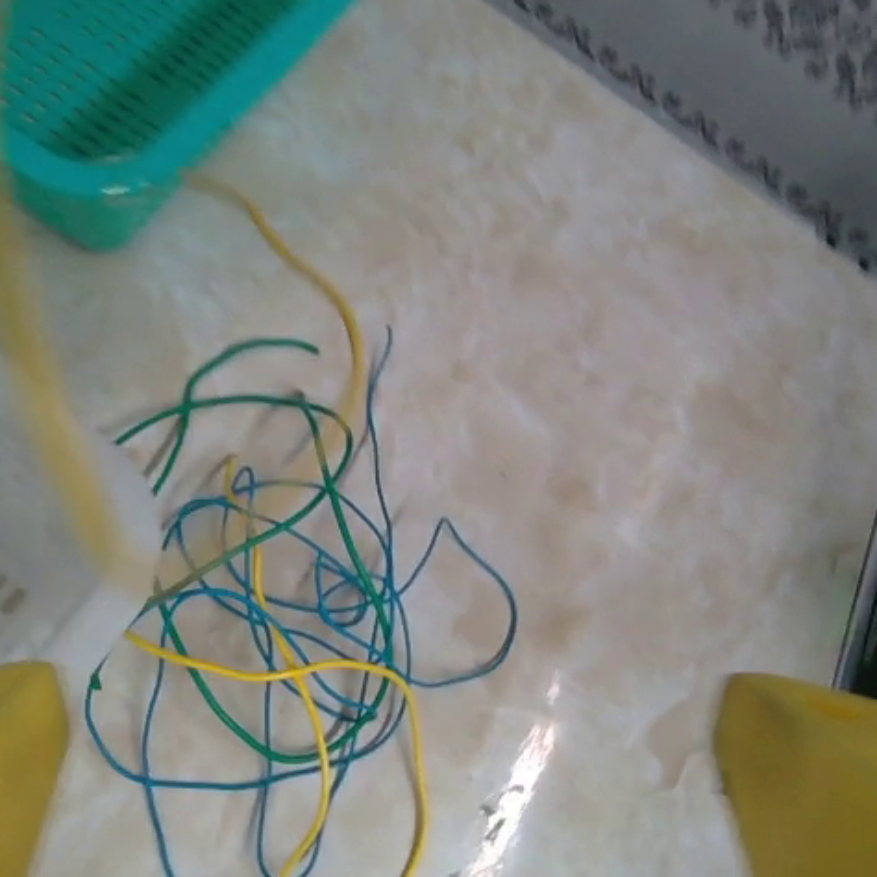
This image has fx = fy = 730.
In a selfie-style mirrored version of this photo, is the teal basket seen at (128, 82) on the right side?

yes

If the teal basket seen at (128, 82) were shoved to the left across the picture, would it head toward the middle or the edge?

the edge

